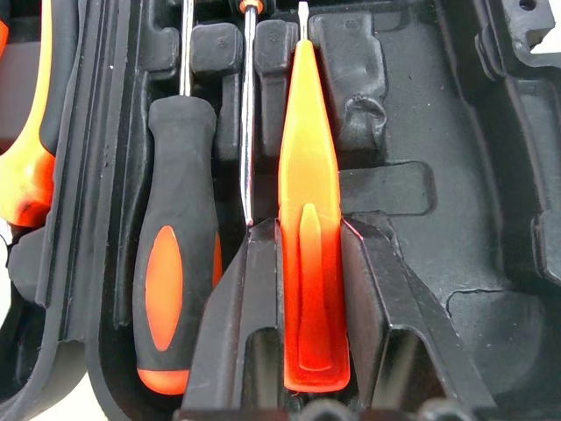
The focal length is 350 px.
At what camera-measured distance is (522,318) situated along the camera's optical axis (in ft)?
0.34

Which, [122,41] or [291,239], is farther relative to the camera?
[122,41]

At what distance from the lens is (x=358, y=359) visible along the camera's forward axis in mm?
73

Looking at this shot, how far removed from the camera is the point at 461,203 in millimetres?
119

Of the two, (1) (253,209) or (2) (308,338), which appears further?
(1) (253,209)

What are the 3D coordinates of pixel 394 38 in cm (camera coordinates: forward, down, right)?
(13.6, -7.0, 4.6)

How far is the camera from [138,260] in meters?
0.10

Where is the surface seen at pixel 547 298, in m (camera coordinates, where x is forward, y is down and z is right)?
(0.098, 0.024, 0.078)

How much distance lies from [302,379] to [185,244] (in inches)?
1.89

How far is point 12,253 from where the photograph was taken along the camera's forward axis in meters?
0.11

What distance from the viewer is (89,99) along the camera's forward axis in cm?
11.4

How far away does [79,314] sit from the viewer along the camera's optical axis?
97mm

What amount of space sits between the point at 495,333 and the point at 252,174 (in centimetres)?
9.1

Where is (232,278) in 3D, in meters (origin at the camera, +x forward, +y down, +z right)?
(0.072, 0.013, -0.010)

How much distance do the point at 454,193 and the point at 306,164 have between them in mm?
58

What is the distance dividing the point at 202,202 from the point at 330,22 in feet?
0.25

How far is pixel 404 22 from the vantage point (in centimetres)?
13.5

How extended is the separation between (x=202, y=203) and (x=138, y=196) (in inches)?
0.85

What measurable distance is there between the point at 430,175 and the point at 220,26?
9.3cm

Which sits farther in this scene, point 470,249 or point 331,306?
point 470,249

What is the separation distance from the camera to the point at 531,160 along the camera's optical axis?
101mm
